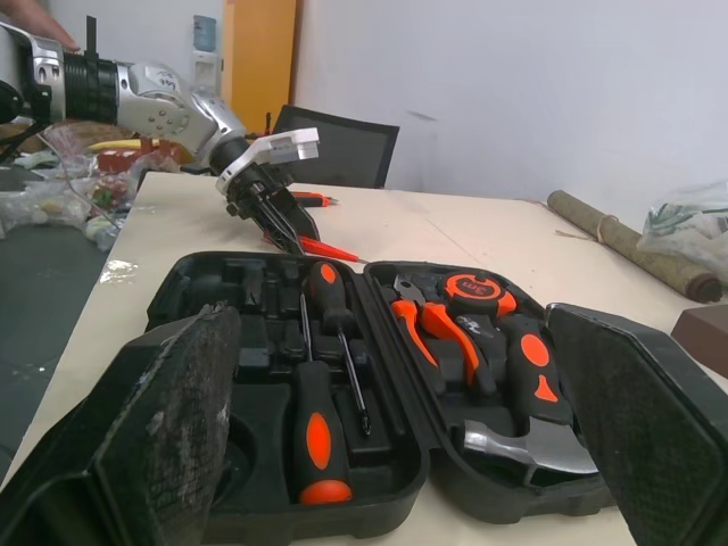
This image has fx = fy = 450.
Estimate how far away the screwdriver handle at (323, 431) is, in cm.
22.5
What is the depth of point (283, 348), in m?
0.281
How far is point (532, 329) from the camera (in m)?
0.341
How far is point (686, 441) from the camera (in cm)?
5.9
